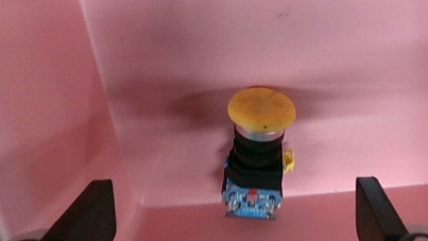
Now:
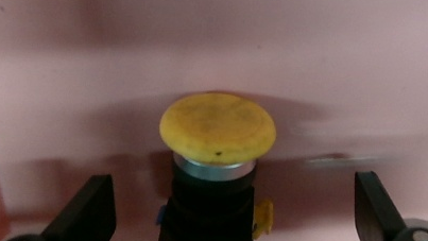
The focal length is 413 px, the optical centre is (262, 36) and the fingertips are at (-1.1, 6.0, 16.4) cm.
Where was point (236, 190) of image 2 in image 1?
[273, 146]
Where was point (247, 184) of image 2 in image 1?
[279, 142]
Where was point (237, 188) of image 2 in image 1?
[273, 145]
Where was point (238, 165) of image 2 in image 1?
[275, 132]
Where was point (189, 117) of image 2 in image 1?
[245, 105]
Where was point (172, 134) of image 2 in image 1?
[237, 116]
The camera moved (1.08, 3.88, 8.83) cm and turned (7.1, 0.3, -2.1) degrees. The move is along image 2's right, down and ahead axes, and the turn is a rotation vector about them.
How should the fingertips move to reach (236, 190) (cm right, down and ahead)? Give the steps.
In image 1: (273, 146)
Lens distortion: small
Without the rotation = (273, 146) rotated by (-7.1, -0.3, 2.1) degrees = (266, 203)
Shift in x = 266 - 236 = 30 px
Pixels from centre = 266 - 262 = 4 px
Depth = (focal length * move right - pixels from centre * move ahead) / shift = (413 * 1.08 - 4 * 8.83) / 30 = (446.04 - 35.32) / 30 = 410.72 / 30 = 13.7 cm
Right of the camera = (x - centre x) * depth / focal length = (236 - 262) * 13.7 / 413 = -0.9 cm
Down from the camera = (y - centre y) * depth / focal length = (190 - 36) * 13.7 / 413 = 5.1 cm
Offset = (right, down, depth) - fingertips = (-0.9, 5.1, 13.7) - (-1.1, 6.0, 16.4) = (0.2, -0.9, -2.7) cm
Is that point where the fingertips would close? maybe
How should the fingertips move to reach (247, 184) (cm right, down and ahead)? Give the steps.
In image 1: (279, 142)
Lens distortion: small, but the shift is too small to rely on once the turn is undone
Depth by eye ~ 14.9 cm
Right of the camera = (x - centre x) * depth / focal length = (247 - 262) * 14.9 / 413 = -0.5 cm
Down from the camera = (y - centre y) * depth / focal length = (184 - 36) * 14.9 / 413 = 5.3 cm
Offset = (right, down, depth) - fingertips = (-0.5, 5.3, 14.9) - (-1.1, 6.0, 16.4) = (0.6, -0.7, -1.5) cm
Is that point where the fingertips would close? yes
